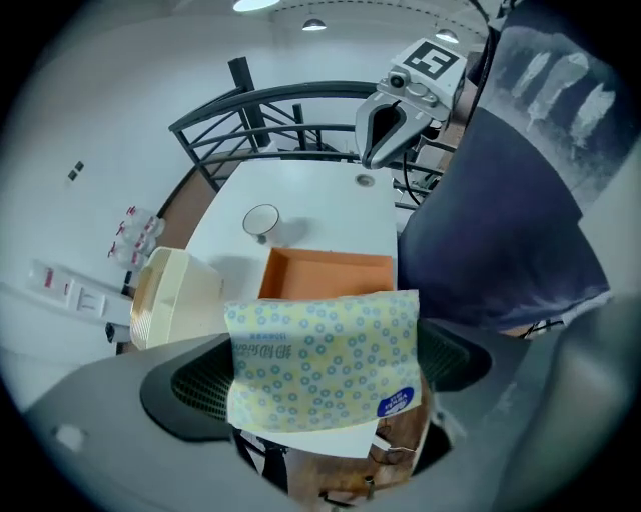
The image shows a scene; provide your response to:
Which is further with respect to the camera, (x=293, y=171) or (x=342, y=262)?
(x=293, y=171)

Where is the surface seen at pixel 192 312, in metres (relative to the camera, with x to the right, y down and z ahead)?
(-0.289, 0.131, 0.266)

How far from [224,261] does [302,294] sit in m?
0.238

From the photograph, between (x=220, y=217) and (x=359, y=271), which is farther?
(x=220, y=217)

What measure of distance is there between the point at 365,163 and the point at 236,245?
1.240ft

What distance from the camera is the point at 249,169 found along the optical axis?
1.756ft

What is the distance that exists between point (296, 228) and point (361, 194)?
0.223m

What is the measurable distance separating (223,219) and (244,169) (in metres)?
0.263

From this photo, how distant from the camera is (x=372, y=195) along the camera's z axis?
1.427 ft

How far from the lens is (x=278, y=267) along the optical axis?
1.121ft

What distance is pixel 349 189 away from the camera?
449 millimetres

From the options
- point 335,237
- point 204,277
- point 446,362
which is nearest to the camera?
point 446,362

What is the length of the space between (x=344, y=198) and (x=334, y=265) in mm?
217

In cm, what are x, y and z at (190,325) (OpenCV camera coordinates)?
(-29.4, 16.0, 25.8)

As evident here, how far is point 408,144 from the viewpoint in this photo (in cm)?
13.8

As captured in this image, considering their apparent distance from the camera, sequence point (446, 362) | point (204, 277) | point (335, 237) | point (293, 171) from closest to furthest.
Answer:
1. point (446, 362)
2. point (204, 277)
3. point (335, 237)
4. point (293, 171)

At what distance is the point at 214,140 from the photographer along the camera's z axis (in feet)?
2.718

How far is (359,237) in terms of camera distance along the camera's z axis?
0.380 m

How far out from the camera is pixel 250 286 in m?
0.340

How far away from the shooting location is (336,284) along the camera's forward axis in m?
0.327

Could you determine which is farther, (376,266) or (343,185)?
(343,185)

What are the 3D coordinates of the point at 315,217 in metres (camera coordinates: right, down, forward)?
(-0.016, -0.103, 0.411)

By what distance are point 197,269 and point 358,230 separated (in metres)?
0.383
